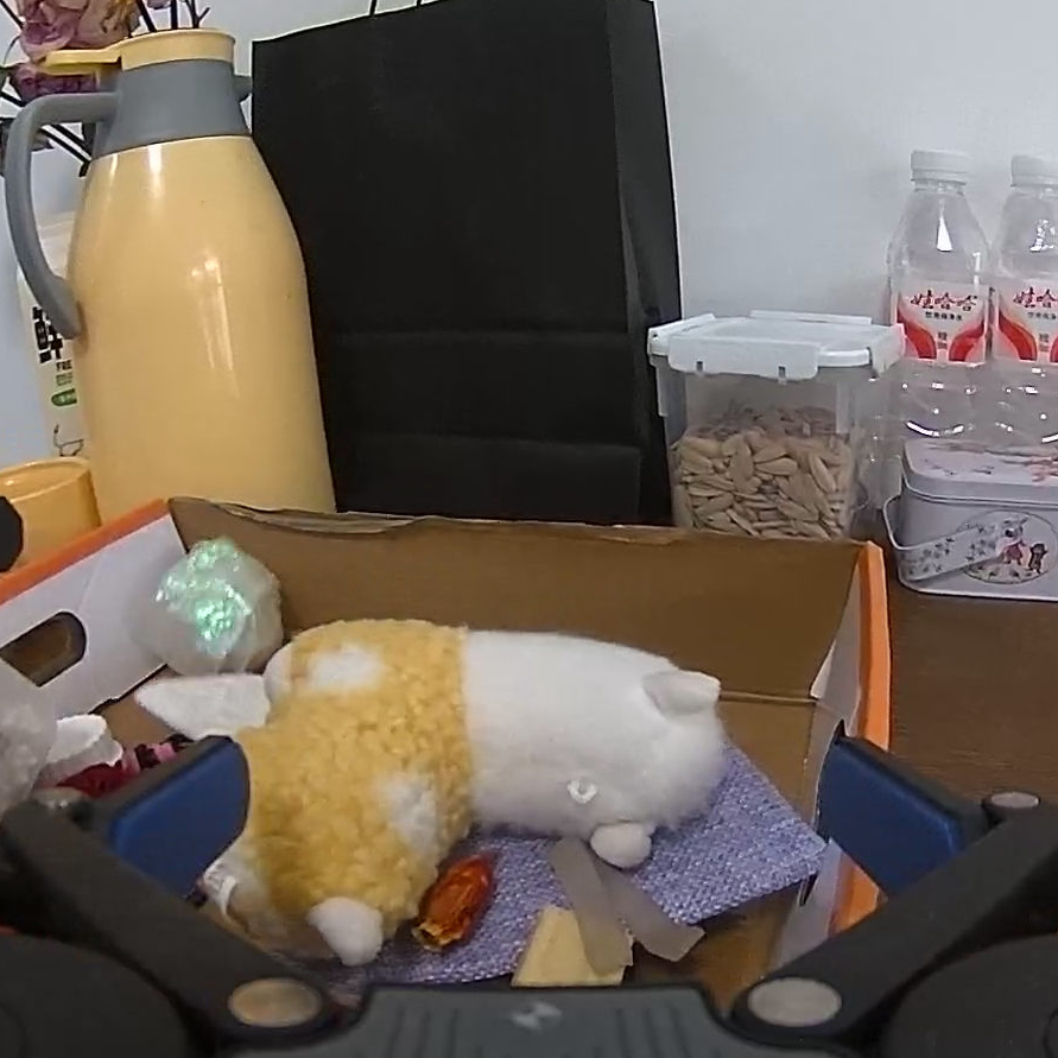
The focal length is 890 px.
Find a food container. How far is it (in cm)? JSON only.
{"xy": [772, 399], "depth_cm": 41.7}
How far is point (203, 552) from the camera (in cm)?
37.0
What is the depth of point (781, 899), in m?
0.223
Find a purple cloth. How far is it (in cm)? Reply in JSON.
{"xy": [752, 843], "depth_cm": 21.5}
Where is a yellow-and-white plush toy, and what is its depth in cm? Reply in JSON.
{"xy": [403, 736], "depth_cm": 19.5}
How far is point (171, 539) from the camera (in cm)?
40.7
